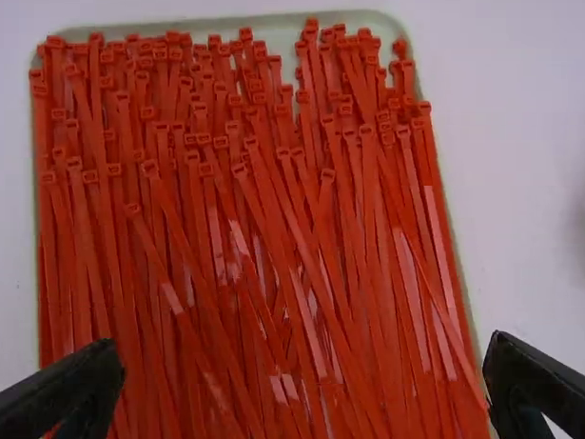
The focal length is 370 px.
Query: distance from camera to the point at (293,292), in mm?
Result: About 226 millimeters.
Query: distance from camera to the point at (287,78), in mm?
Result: About 265 millimeters.
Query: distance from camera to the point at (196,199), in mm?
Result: About 227 millimeters.
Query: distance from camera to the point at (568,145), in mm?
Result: About 277 millimeters.
